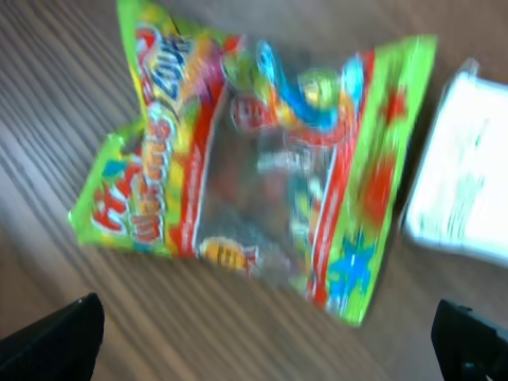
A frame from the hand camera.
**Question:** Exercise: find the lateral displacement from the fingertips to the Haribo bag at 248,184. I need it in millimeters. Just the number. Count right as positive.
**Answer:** -10

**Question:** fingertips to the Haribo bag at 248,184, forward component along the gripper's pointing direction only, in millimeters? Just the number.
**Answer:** 80

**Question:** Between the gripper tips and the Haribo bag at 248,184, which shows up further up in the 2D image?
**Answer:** the Haribo bag at 248,184

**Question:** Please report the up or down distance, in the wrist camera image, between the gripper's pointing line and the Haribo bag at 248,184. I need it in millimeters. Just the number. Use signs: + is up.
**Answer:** 4

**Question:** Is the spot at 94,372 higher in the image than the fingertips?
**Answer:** no

